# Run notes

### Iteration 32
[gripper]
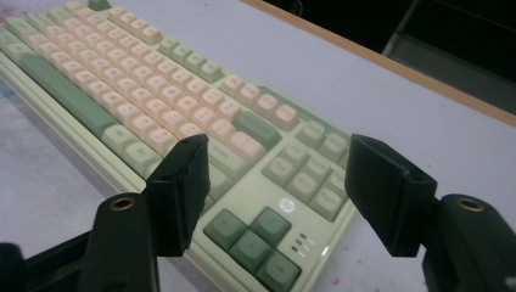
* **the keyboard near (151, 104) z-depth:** 20.8 cm.

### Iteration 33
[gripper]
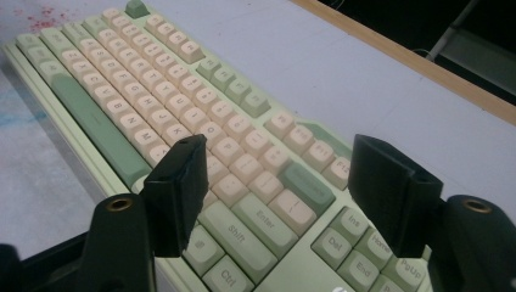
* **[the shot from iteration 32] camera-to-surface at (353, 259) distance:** 18.2 cm.
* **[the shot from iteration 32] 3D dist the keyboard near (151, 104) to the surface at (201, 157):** 13.8 cm.
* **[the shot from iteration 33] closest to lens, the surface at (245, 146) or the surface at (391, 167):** The surface at (391, 167).
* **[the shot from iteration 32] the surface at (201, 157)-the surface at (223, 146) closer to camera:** The surface at (201, 157).
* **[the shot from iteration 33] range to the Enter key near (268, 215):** 16.0 cm.
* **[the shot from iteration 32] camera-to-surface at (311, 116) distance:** 23.3 cm.
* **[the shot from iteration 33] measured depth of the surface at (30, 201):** 17.2 cm.
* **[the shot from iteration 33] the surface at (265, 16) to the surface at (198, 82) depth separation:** 16.9 cm.
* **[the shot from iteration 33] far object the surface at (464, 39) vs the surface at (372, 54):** The surface at (464, 39).
